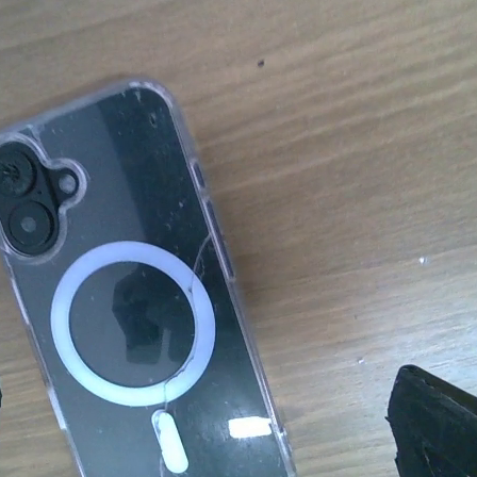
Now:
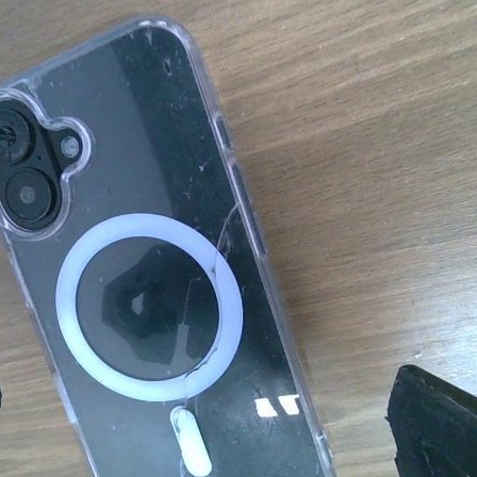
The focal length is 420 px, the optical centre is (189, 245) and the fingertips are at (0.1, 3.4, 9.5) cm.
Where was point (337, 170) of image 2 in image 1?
[292, 207]
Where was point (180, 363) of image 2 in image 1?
[161, 371]
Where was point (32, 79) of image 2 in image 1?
[36, 125]
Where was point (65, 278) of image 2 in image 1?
[60, 297]
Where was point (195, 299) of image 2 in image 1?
[174, 315]
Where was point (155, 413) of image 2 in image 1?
[138, 417]
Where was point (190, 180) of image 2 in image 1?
[170, 214]
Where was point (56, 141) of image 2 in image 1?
[55, 178]
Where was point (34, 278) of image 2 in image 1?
[31, 297]
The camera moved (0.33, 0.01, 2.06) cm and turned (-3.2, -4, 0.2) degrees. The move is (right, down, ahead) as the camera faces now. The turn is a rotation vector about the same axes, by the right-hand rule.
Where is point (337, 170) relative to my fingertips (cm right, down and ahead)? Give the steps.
Same point in image 1: (292, 207)
Lens distortion: small
Without the rotation = (292, 207) rotated by (3.2, 4, -0.2) degrees = (324, 182)
Shift in x = 324 - 337 = -13 px
Pixels from centre = 324 - 189 = 135 px
Depth = (focal length · move right - pixels from centre · move ahead) / shift = (420 · 0.33 - 135 · 2.06) / (-13) = (138.6 - 278.1) / (-13) = -139.5 / (-13) = 10.7 cm
Right of the camera = (x - centre x) · depth / focal length = (337 - 189) · 10.7 / 420 = 3.8 cm
Down from the camera = (y - centre y) · depth / focal length = (170 - 245) · 10.7 / 420 = -1.9 cm
From the fingertips = (right, down, depth) - fingertips = (3.8, -1.9, 10.7) - (0.1, 3.4, 9.5) = (3.7, -5.3, 1.2) cm
Is that point where the fingertips would close? no
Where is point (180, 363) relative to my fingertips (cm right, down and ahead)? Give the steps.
Same point in image 1: (161, 371)
Lens distortion: small
Without the rotation = (161, 371) rotated by (3.2, 4, -0.2) degrees = (191, 346)
Shift in y = 346 - 363 = -17 px
Pixels from centre = 346 - 245 = 101 px
Depth = (focal length · move down - pixels from centre · move ahead) / shift = (420 · 0.01 - 101 · 2.06) / (-17) = (4.2 - 208.06) / (-17) = -203.86 / (-17) = 12.0 cm
Right of the camera = (x - centre x) · depth / focal length = (180 - 189) · 12.0 / 420 = -0.3 cm
Down from the camera = (y - centre y) · depth / focal length = (363 - 245) · 12.0 / 420 = 3.4 cm
From the fingertips = (right, down, depth) - fingertips = (-0.3, 3.4, 12.0) - (0.1, 3.4, 9.5) = (-0.4, 0.0, 2.5) cm
Is that point where the fingertips would close? no
